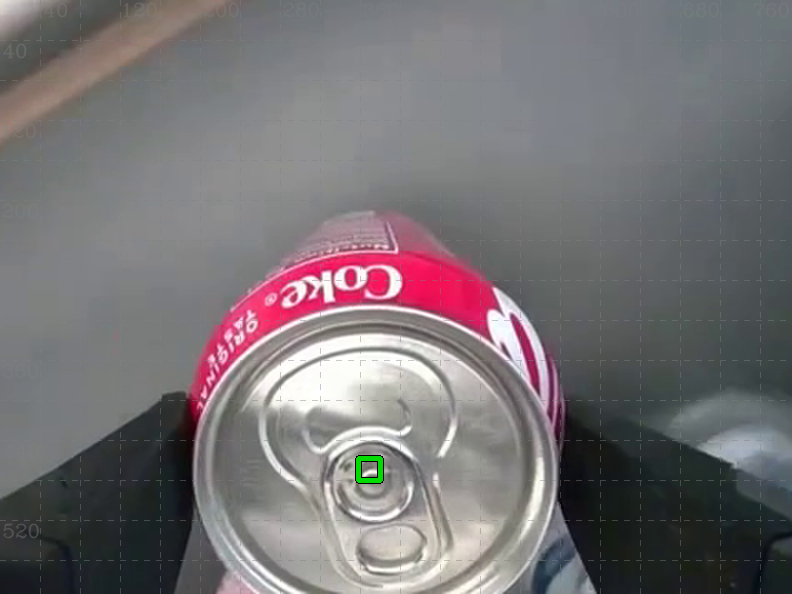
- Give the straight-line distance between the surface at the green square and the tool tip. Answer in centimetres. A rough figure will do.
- 2 centimetres
